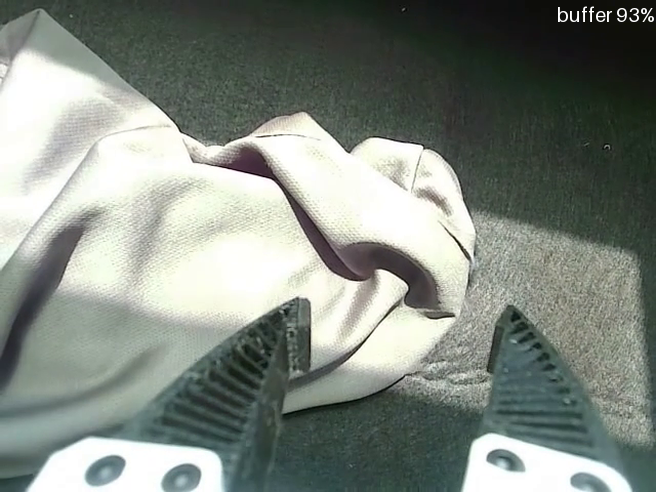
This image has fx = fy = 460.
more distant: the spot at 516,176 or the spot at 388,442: The spot at 516,176
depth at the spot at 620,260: 0.288 m
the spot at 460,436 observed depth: 0.254 m
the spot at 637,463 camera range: 0.268 m
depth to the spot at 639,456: 0.269 m
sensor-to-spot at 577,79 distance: 0.304 m
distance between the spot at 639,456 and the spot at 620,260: 0.115 m
